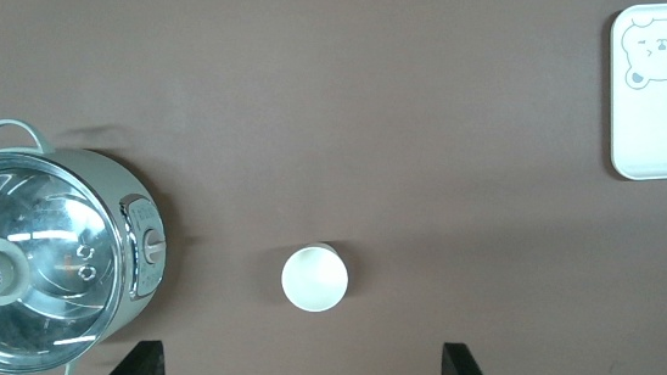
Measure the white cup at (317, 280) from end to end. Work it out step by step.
True size: about 7.8 cm
Endpoints: (292, 255), (338, 301)
Size in pixels = sqrt((338 - 292)^2 + (301 - 255)^2) = 65 px
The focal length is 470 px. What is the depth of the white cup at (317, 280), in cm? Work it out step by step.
Depth = focal length * true size / size in pixels = 470 * 7.8 / 65 = 56.4 cm
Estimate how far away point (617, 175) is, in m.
0.617
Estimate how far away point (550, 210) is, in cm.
62.2
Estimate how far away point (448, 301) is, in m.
0.635
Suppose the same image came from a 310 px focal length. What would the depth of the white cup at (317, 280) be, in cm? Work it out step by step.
Depth = focal length * true size / size in pixels = 310 * 7.8 / 65 = 37.2 cm
